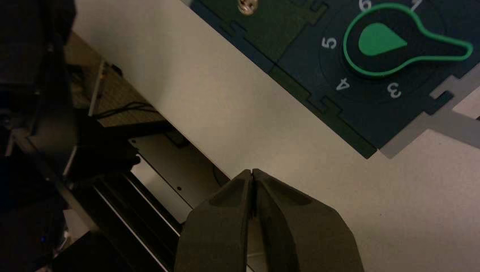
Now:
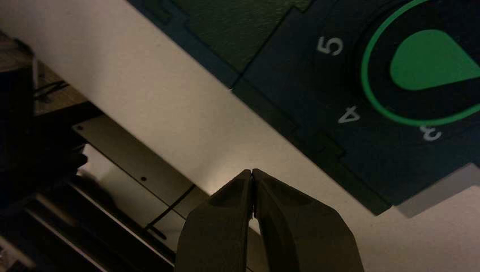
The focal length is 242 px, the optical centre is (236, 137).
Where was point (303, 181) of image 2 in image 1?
[320, 172]
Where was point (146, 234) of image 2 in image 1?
[180, 227]
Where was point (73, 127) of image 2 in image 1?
[129, 140]
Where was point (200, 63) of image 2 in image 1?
[250, 58]
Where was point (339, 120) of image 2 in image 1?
[337, 88]
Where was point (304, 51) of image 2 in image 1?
[314, 46]
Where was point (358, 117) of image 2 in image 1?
[348, 85]
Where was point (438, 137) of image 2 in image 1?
[399, 95]
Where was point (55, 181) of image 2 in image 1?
[116, 171]
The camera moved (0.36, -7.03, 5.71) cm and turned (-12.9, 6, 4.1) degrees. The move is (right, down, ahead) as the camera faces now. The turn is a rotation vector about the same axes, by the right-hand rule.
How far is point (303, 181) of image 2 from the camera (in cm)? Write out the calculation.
Match in image 1: (320, 172)
Lens distortion: small
With the camera's turn undone = (320, 172) rotated by (12.9, -6, -4.1) degrees = (292, 112)
Disparity in y = 112 − 181 = -69 px
Pixels from centre = 112 − 137 = -25 px
Depth = (focal length × move down − pixels from centre × move ahead) ÷ disparity = (242 × (-7.03) − (-25) × 5.71) ÷ (-69) = (-1701.26 − (-142.75)) ÷ (-69) = -1558.51 ÷ (-69) = 22.6 cm
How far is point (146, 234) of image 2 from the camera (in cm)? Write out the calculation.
Match in image 1: (180, 227)
Lens distortion: small
With the camera's turn undone = (180, 227) rotated by (12.9, -6, -4.1) degrees = (161, 175)
Disparity in y = 175 − 234 = -59 px
Pixels from centre = 175 − 137 = 38 px
Depth = (focal length × move down − pixels from centre × move ahead) ÷ disparity = (242 × (-7.03) − 38 × 5.71) ÷ (-59) = (-1701.26 − 216.98) ÷ (-59) = -1918.24 ÷ (-59) = 32.5 cm
